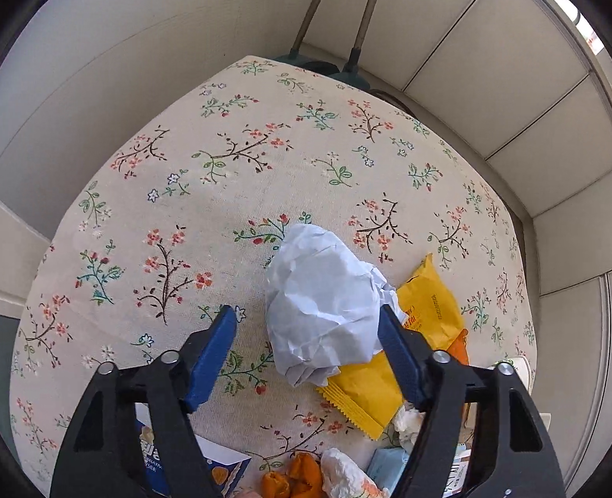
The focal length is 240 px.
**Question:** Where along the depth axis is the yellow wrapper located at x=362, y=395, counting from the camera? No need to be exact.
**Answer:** 13 centimeters.

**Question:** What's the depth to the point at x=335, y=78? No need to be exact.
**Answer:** 46 centimeters.

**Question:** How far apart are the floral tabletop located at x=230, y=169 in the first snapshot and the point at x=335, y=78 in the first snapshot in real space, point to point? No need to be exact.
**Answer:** 47 centimeters.

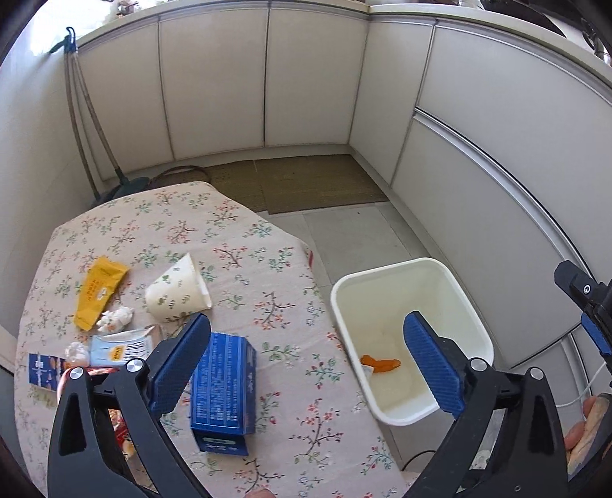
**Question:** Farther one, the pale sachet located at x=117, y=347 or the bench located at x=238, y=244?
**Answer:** The bench.

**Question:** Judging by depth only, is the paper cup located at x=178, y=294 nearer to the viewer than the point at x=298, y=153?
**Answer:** Yes.

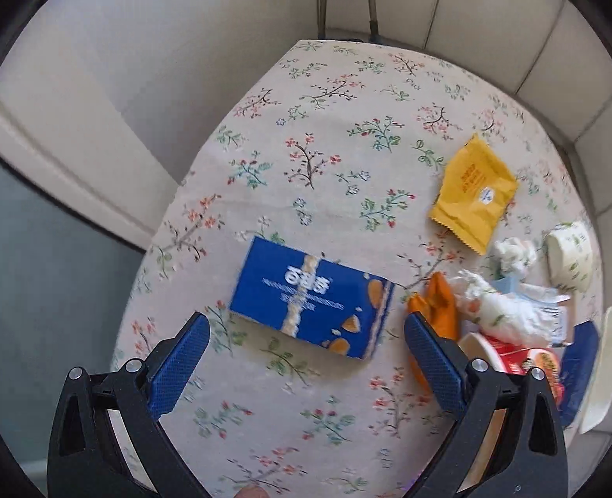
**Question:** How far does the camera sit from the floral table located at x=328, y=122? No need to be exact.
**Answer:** 21 centimeters.

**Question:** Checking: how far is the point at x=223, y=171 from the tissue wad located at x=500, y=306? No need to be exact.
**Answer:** 24 centimeters.

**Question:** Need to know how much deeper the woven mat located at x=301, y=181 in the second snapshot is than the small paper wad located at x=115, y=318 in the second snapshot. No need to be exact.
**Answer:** 72 centimeters.

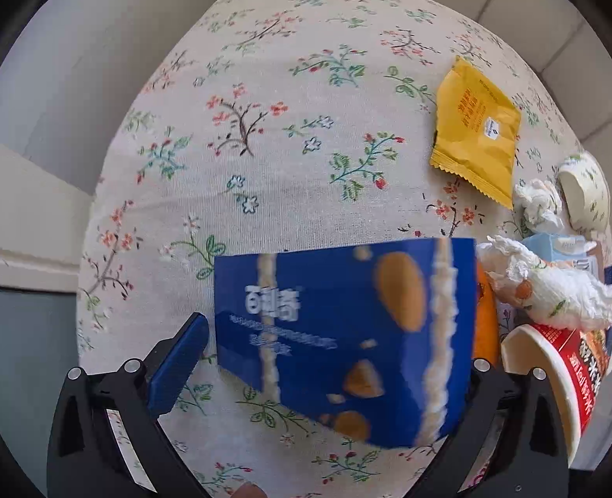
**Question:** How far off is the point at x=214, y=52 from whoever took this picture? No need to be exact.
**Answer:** 14 centimeters.

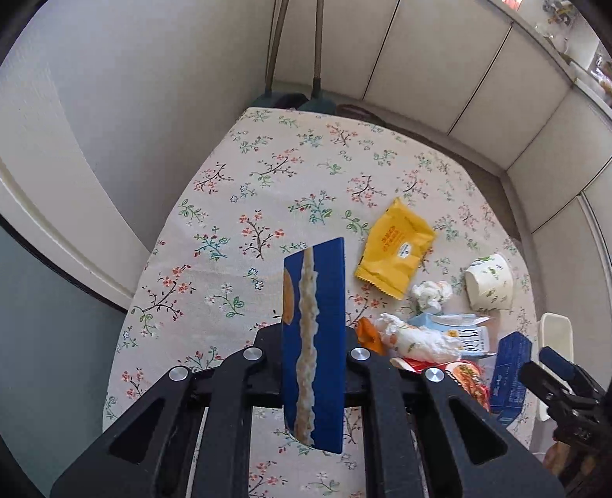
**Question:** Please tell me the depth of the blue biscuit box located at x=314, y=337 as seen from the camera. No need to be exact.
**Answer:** 7 centimeters.

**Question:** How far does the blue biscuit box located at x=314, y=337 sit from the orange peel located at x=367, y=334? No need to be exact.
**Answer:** 17 centimeters.

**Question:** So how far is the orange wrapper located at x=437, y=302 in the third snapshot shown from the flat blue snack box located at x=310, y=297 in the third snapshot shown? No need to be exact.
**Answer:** 9 centimeters.

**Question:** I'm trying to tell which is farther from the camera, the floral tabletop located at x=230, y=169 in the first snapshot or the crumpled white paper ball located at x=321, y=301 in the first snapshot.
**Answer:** The floral tabletop.

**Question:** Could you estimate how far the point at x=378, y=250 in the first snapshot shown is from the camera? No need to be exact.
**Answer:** 17 centimeters.

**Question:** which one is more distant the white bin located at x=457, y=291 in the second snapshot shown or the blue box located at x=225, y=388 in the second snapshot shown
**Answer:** The white bin.

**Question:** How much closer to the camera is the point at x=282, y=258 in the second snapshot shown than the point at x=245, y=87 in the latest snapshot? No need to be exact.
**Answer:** 26 centimeters.

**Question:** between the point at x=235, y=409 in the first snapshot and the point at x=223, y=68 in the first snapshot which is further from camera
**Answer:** The point at x=223, y=68 in the first snapshot.

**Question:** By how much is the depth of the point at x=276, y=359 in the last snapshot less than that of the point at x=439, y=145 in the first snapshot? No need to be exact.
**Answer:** 15 centimeters.

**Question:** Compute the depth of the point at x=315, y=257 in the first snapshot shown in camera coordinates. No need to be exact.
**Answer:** 10 centimeters.

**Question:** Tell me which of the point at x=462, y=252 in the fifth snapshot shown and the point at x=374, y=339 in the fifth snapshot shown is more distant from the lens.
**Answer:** The point at x=462, y=252 in the fifth snapshot shown.

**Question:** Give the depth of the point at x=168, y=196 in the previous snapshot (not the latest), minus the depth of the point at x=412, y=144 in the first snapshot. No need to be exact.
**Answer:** -10 centimeters.

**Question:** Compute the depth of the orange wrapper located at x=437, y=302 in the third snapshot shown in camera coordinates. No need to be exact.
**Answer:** 15 centimeters.

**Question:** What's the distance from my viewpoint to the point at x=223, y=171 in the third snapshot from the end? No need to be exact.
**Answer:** 20 centimeters.

